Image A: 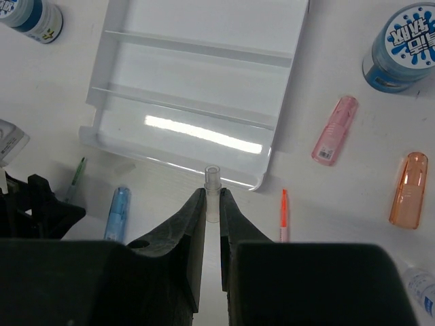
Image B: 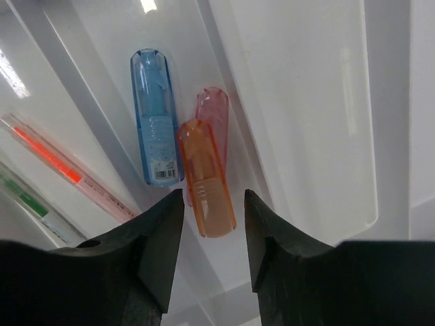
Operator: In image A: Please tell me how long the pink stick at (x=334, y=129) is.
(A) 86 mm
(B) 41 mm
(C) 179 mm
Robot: A
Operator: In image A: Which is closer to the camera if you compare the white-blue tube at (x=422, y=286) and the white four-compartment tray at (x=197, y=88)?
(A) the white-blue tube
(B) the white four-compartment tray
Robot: A
